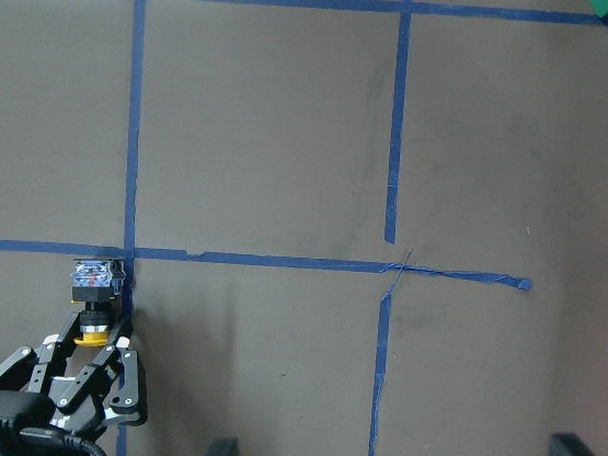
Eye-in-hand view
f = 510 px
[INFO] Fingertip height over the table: 316 millimeters
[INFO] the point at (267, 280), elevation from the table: 0 millimeters
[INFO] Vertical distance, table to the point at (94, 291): 31 millimeters
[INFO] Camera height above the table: 474 millimeters
